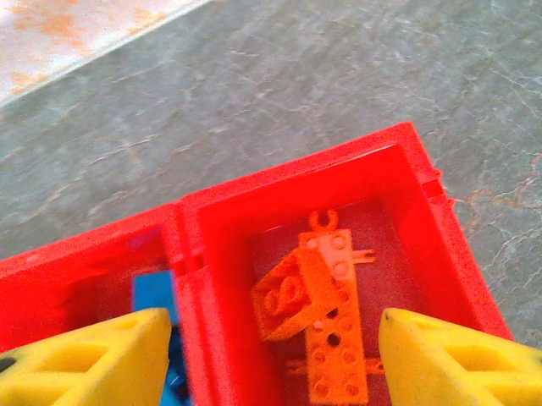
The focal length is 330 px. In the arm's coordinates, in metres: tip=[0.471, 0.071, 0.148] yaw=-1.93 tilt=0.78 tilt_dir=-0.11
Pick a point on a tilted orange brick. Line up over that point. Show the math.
Tilted orange brick: at (288, 298)
Spot straight below the gripper: (313, 314)
Error right in the picture ≈ -0.014 m
Error up in the picture ≈ 0.008 m
Picture right, in the arm's axes = (cos(yaw), sin(yaw)) = (cos(-1.93), sin(-1.93)) = (-0.352, -0.936)
Picture up, in the arm's axes = (-sin(yaw), cos(yaw)) = (0.936, -0.352)
Move = error right × picture right + error up × picture up = -0.014 × (-0.352, -0.936) + 0.008 × (0.936, -0.352) = (0.012, 0.010) m
New position = tip + move = (0.471, 0.071) + (0.012, 0.010) = (0.483, 0.081) m
Length of the move = √(0.012² + 0.010²) = 0.016 m
Lined up to begin with (within 0.02 m)? 0.016 < 0.02, so yes
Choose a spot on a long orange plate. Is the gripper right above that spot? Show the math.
Long orange plate: at (341, 364)
Spot straight below the gripper: (313, 314)
Error right in the picture ≈ 0.011 m
Error up in the picture ≈ -0.027 m
Picture right, in the arm's axes = (cos(yaw), sin(yaw)) = (cos(-1.93), sin(-1.93)) = (-0.352, -0.936)
Picture up, in the arm's axes = (-sin(yaw), cos(yaw)) = (0.936, -0.352)
Move = error right × picture right + error up × picture up = 0.011 × (-0.352, -0.936) + (-0.027) × (0.936, -0.352) = (-0.029, -0.001) m
New position = tip + move = (0.471, 0.071) + (-0.029, -0.001) = (0.442, 0.070) m
Length of the move = √((-0.029)² + (-0.001)²) = 0.029 m
Lined up (within 0.02 m)? 0.029 ≥ 0.02, so no
